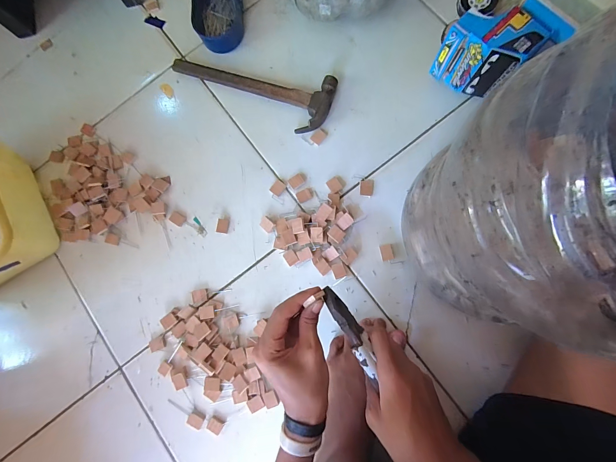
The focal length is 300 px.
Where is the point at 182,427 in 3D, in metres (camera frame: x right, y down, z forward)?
(-0.196, 0.305, 0.461)

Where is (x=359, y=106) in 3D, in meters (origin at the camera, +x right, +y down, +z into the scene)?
(0.089, -0.214, 0.511)

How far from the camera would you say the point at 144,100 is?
21.90 inches

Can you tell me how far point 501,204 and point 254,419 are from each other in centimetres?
45.7

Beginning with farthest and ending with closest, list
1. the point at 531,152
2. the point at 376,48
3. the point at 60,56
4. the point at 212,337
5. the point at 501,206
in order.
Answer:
the point at 60,56 → the point at 376,48 → the point at 212,337 → the point at 501,206 → the point at 531,152

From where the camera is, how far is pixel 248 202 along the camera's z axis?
0.506 meters

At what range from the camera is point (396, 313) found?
0.461m

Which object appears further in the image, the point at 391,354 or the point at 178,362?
the point at 178,362

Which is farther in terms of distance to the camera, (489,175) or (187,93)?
(187,93)

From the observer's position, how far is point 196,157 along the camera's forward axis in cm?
53.2

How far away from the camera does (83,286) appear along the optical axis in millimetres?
513

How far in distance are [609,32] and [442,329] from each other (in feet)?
1.337

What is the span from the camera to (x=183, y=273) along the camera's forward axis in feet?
1.644

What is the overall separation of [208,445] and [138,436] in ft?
0.382

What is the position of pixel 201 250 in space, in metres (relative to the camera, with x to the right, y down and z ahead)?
(-0.182, 0.033, 0.504)

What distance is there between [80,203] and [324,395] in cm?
50.4

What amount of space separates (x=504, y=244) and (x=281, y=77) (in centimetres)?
48.3

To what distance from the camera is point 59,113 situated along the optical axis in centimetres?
57.2

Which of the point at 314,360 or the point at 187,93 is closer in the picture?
the point at 314,360

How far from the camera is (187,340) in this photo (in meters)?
0.470

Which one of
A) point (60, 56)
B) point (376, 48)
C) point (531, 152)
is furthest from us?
point (60, 56)

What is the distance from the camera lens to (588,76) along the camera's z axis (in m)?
0.150

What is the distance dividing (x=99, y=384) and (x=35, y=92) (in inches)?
22.45
